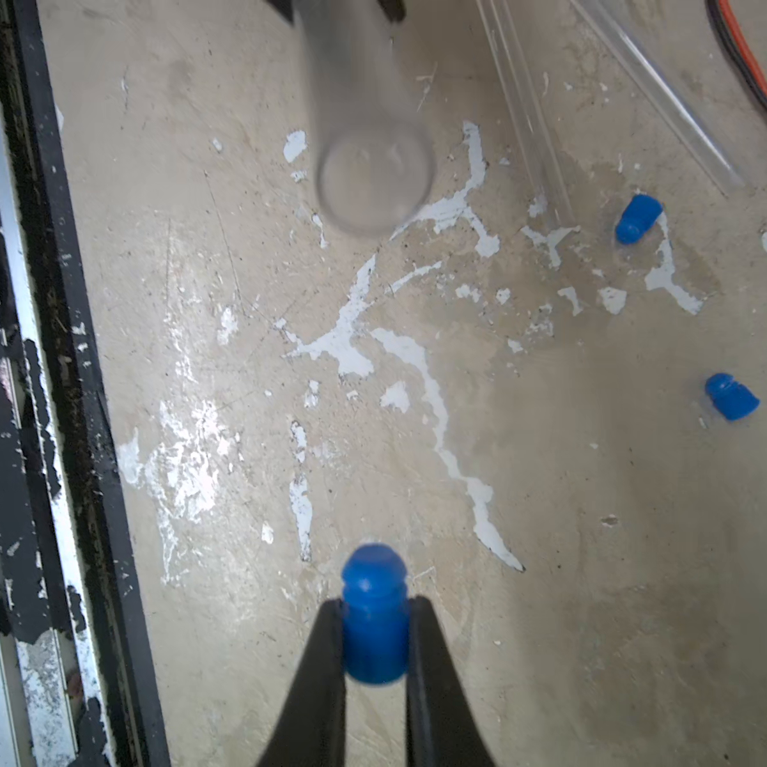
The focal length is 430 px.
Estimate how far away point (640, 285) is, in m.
0.235
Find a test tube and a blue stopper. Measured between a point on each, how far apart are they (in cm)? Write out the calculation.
Test tube: at (351, 155), depth ~ 23.8 cm
Blue stopper: at (377, 592), depth ~ 8.5 cm
Offset across the image ~ 15.6 cm
Depth offset = 23.8 - 8.5 = 15.3 cm
Distance = sqrt(offset across the image**2 + depth offset**2) = sqrt(15.6**2 + 15.3**2) = 21.9 cm
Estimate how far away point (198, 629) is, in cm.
22.6
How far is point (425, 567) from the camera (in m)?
0.227
